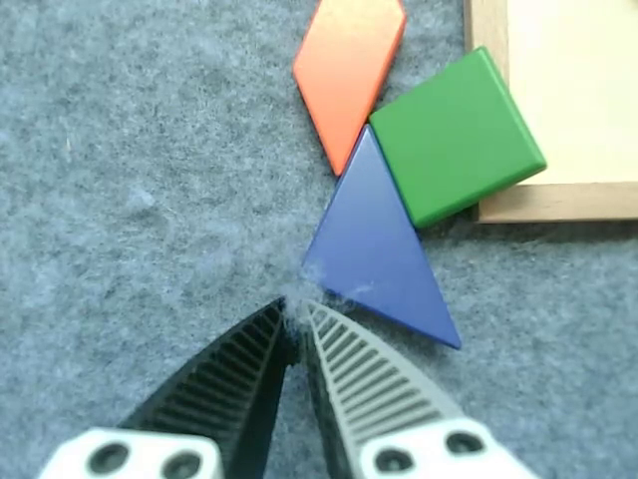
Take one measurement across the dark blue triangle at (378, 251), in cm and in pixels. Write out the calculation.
Actual span ≈ 3.0 cm
Edges: (313, 280), (416, 235)
Span in pixels = √((416 - 313)² + (280 - 235)²) = 112 px
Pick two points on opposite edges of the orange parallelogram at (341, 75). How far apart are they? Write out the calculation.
Actual span ≈ 2.6 cm
Edges: (295, 56), (379, 92)
Span in pixels = √((379 - 295)² + (92 - 56)²) = 91 px
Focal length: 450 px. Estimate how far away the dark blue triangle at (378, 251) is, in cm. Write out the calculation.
Distance = focal length × actual span / span in pixels = 450 × 3.0 / 112 = 12.1 cm
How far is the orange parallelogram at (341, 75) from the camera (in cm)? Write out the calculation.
Distance = focal length × actual span / span in pixels = 450 × 2.6 / 91 = 12.9 cm
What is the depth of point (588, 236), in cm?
12.7
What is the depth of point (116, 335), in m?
0.14
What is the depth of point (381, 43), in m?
0.12
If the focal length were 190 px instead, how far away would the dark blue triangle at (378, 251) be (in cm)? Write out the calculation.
Distance = focal length × actual span / span in pixels = 190 × 3.0 / 112 = 5.1 cm
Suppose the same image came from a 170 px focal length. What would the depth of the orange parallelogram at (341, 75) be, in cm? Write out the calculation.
Distance = focal length × actual span / span in pixels = 170 × 2.6 / 91 = 4.9 cm
